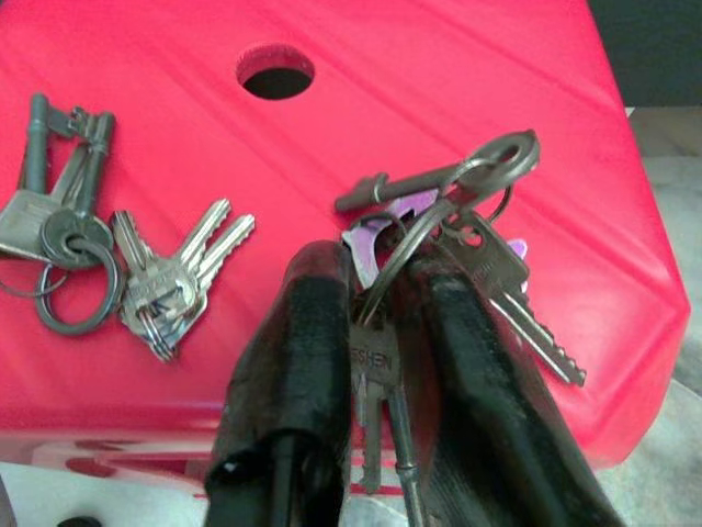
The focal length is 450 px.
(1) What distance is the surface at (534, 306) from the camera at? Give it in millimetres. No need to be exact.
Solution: Approx. 126mm
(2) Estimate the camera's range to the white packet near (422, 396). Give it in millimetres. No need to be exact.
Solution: No white packet in view
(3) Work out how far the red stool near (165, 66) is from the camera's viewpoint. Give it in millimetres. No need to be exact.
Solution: Approx. 178mm
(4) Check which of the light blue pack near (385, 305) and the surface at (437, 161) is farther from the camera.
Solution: Not visible
